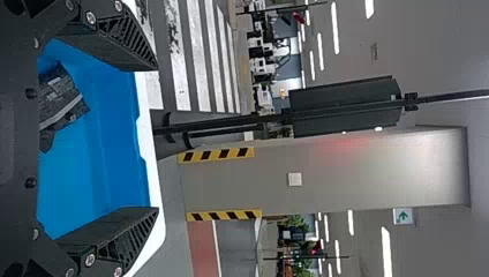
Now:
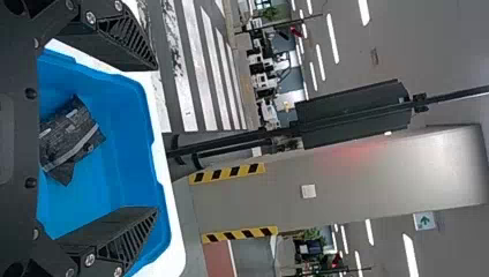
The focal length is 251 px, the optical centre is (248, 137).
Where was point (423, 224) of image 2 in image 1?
[401, 219]
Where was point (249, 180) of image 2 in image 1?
[238, 164]
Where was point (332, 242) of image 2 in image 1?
[315, 230]
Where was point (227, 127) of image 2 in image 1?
[221, 109]
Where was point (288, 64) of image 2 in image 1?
[288, 50]
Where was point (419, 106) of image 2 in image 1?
[409, 105]
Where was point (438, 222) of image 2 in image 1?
[416, 218]
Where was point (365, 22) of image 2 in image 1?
[368, 15]
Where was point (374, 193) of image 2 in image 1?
[358, 186]
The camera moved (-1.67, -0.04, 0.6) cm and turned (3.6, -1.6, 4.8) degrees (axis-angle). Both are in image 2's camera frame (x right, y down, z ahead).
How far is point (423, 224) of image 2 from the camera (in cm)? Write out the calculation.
Same point in image 1: (401, 219)
Lens distortion: small
With the camera's turn undone = (401, 219) rotated by (-3.6, 1.6, -4.8) degrees = (422, 224)
Parallax in x = 422 − 423 = -1 px, too small to triangulate
Depth ≈ 327.9 cm
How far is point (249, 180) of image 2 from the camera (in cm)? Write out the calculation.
Same point in image 1: (238, 164)
Lens distortion: small
With the camera's turn undone = (238, 164) rotated by (-3.6, 1.6, -4.8) degrees = (248, 181)
Parallax in x = 248 − 249 = -1 px, too small to triangulate
Depth ≈ 247.8 cm
